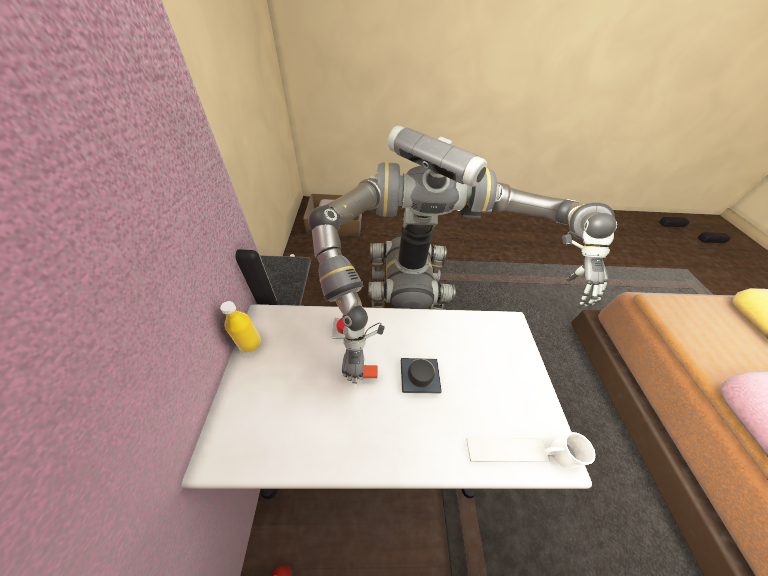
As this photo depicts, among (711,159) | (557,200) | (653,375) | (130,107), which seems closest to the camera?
(130,107)

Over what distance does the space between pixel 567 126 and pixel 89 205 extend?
127.56 inches

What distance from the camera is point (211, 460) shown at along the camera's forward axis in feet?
2.488

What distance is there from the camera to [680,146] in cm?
264.4

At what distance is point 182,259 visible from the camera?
0.700 m

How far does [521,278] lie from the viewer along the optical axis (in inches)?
92.00

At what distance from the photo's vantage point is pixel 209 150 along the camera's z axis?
0.799m

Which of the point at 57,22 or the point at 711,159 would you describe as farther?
the point at 711,159

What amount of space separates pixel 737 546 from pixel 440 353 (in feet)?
4.840

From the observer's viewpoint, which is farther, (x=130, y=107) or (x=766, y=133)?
(x=766, y=133)

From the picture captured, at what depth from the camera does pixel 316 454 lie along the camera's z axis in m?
0.781

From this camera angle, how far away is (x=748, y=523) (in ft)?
3.512

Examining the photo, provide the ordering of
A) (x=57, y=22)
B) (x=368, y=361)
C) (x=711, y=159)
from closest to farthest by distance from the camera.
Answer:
1. (x=57, y=22)
2. (x=368, y=361)
3. (x=711, y=159)

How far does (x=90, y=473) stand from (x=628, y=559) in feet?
6.463

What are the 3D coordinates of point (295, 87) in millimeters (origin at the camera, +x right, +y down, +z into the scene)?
(-723, -1639, 2277)

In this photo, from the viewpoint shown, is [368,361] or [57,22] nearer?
[57,22]

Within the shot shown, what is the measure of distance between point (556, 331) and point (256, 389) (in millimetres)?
2000

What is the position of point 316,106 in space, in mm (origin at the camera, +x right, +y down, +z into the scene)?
(-577, -1551, 2381)

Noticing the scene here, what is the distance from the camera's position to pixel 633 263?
2.579m

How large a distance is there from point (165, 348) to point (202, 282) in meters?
0.206

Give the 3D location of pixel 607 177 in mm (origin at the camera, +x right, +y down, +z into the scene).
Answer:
(2306, -1140, 2876)

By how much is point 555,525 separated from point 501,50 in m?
3.014

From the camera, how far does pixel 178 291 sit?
2.261 feet
